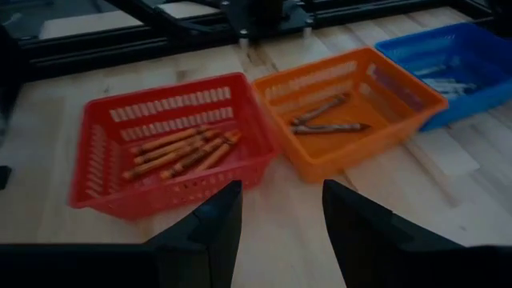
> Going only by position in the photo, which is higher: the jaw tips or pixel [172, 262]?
the jaw tips
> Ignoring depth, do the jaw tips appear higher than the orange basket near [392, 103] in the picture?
no
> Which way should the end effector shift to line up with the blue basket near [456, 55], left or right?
right
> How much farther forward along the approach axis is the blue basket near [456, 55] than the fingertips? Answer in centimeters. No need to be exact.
28 cm
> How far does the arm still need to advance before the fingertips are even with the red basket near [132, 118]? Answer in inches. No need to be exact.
6 in
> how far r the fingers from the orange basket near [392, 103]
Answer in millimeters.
225 mm
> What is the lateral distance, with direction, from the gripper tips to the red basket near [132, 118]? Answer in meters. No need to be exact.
0.14 m left
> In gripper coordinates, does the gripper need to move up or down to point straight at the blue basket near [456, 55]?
up
